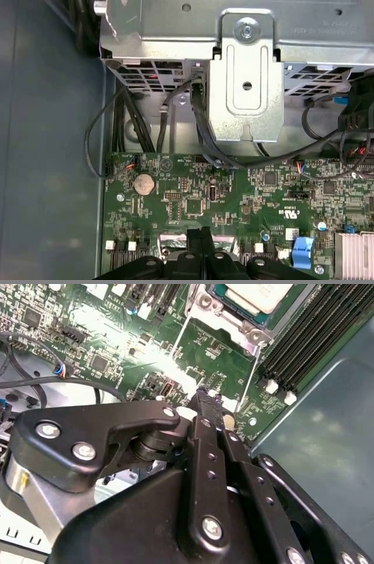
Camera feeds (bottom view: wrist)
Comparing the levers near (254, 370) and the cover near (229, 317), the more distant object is the levers.
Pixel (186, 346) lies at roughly two hundred two millimetres from the camera.
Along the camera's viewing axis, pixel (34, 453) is sixty-five millimetres out.
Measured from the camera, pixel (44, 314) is one hundred eighty-nine millimetres away.
